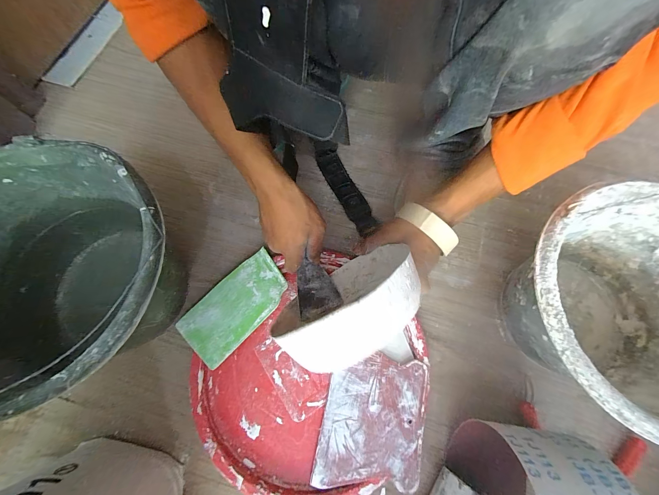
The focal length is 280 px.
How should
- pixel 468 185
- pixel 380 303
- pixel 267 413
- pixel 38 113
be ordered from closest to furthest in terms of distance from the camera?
pixel 380 303
pixel 468 185
pixel 267 413
pixel 38 113

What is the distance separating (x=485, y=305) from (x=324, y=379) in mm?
252

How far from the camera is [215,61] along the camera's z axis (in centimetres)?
27.7

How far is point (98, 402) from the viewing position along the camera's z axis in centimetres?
35.0

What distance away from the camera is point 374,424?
33.5 cm

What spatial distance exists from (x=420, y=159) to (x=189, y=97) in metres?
0.31

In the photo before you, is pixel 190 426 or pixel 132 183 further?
pixel 190 426

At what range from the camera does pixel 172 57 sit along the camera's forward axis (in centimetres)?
26.6

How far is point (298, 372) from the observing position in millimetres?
363

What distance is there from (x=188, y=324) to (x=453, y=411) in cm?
36.2

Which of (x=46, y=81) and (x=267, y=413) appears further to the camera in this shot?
(x=46, y=81)

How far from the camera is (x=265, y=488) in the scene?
1.040 ft

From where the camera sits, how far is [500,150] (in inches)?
11.07

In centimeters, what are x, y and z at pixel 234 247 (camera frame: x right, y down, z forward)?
(-14.4, -0.1, 42.3)

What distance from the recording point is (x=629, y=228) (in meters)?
0.34

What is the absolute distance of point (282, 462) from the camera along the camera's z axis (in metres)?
0.34

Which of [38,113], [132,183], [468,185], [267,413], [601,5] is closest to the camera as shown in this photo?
[601,5]

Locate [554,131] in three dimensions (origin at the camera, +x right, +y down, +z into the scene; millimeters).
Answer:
(205, -106, 254)

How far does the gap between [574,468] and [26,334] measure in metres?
0.57

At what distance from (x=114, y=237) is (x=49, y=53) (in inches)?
17.30

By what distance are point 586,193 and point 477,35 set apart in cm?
22.0

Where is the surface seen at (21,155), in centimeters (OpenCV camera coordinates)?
(-30.5, -9.1, 27.6)
